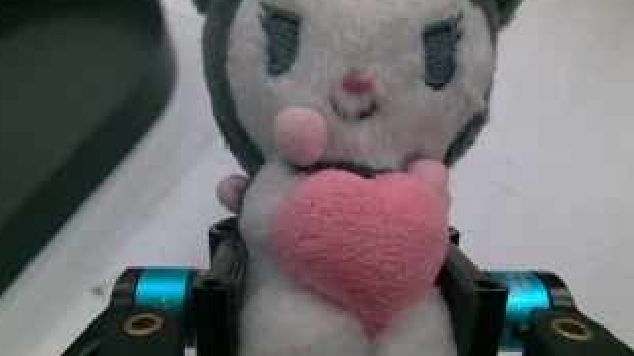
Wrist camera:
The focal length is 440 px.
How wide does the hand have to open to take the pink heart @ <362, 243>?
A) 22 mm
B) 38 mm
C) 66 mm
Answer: A
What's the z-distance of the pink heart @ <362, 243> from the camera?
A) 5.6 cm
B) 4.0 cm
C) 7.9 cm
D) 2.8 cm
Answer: A
